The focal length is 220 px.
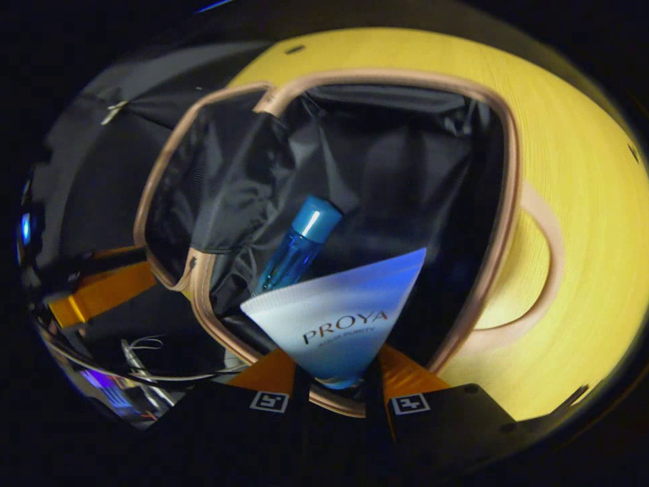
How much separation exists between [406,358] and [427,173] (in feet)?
0.548

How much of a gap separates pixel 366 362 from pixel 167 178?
371 mm

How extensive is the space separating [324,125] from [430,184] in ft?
0.503

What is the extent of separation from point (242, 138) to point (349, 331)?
212 mm

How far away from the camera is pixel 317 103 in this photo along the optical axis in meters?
0.214

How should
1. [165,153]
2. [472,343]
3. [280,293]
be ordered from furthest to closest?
[165,153], [472,343], [280,293]

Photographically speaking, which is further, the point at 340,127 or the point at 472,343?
the point at 340,127

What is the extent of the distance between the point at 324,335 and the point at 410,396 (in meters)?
0.052

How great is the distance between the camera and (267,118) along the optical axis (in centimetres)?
18.7

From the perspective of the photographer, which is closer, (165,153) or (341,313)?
(341,313)

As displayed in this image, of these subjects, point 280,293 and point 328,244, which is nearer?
point 280,293

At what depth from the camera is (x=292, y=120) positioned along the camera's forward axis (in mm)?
211

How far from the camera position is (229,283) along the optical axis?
210 mm

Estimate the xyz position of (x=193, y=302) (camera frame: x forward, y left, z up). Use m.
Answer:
(0.178, 0.131, -0.064)

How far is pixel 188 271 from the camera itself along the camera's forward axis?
0.599ft

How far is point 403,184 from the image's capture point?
0.180 metres

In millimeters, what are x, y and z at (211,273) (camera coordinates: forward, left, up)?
(191, 113, -33)

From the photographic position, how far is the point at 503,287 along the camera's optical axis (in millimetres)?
135

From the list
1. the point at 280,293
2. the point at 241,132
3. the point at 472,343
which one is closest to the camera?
the point at 280,293

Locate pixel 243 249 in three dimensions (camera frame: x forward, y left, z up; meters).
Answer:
(0.220, 0.087, -0.007)

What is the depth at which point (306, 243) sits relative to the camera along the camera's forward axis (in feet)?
0.629

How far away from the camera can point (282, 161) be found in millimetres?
219

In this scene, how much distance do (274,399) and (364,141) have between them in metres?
0.249
